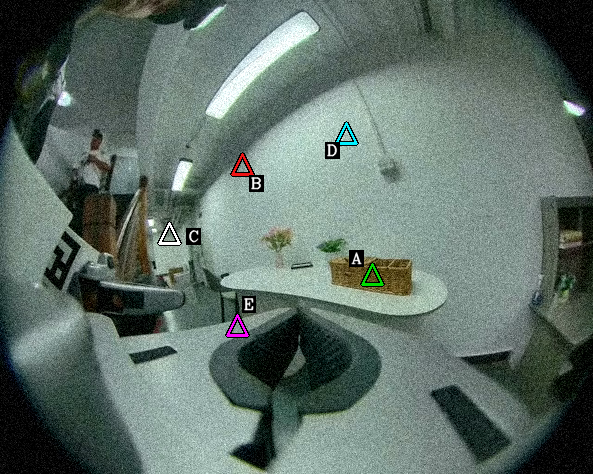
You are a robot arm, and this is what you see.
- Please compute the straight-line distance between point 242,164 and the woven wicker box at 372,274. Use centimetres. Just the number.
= 211
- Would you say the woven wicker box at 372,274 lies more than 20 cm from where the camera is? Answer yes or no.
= Yes.
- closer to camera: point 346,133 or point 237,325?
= point 237,325
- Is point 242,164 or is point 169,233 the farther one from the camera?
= point 169,233
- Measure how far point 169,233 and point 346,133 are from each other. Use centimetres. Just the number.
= 578
